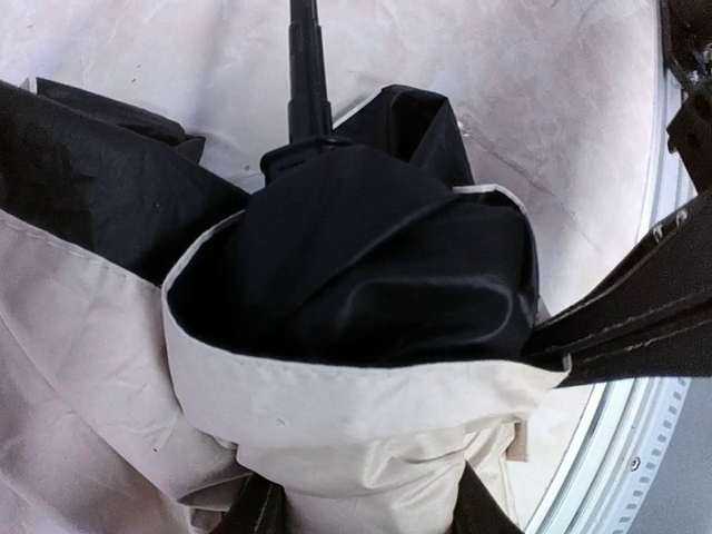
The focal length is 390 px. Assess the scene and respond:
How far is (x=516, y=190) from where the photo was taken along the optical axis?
0.164 meters

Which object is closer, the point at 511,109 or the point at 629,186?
the point at 511,109

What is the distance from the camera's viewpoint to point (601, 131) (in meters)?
0.186

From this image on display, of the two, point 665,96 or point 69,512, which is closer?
point 69,512

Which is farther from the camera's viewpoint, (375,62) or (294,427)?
(375,62)

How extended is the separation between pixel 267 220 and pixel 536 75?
177 mm

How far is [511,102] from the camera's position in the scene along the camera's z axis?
0.539ft

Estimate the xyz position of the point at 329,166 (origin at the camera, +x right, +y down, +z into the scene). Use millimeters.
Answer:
(-4, -17, 63)

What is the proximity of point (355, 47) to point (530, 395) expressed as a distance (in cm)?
14.0

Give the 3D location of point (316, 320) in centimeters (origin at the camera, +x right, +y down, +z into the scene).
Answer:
(-0.6, 0.8, 5.6)

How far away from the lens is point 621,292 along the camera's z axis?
0.073 meters

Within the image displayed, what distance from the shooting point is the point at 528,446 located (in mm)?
166

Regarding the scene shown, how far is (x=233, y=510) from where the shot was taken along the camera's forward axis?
6.3 centimetres

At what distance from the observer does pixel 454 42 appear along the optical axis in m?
0.155

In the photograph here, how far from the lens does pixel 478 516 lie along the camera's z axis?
6.1cm

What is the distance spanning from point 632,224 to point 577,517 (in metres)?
0.182

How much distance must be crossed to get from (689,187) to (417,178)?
295mm
